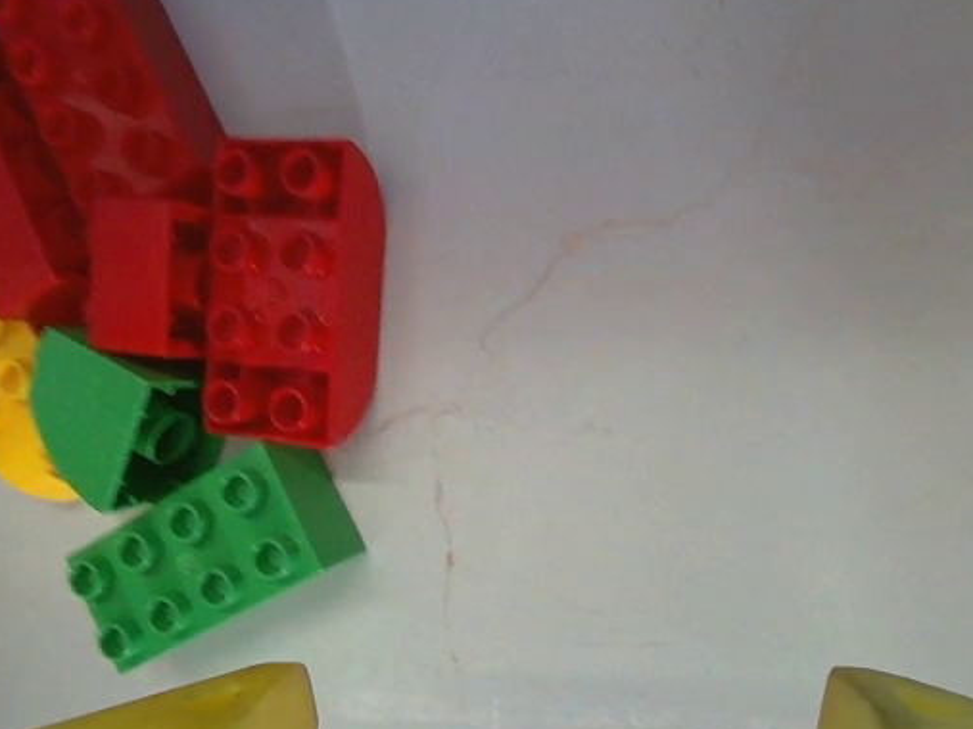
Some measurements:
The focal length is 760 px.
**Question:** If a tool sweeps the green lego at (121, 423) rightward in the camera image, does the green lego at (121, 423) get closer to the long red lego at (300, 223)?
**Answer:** yes

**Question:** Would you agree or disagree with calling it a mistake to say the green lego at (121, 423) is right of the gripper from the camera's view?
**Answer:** agree

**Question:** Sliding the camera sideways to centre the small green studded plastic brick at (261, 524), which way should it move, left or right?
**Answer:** left

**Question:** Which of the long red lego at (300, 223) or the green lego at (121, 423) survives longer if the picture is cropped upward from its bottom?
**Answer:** the long red lego

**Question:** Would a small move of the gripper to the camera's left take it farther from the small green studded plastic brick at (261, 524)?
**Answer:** no

